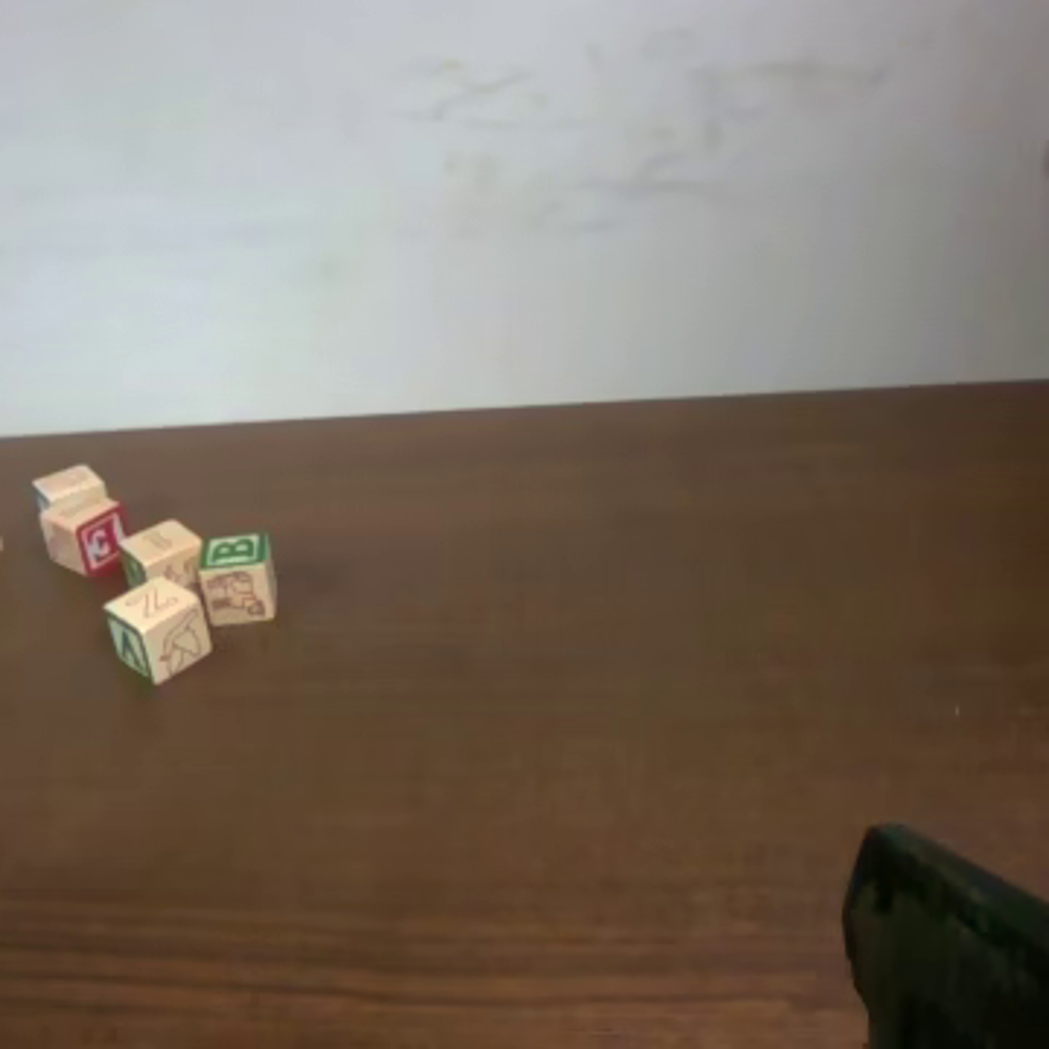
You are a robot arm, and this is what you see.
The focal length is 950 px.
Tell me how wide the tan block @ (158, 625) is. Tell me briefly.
A gripper closing on the tan block @ (158, 625) needs an opening of about 4.3 cm.

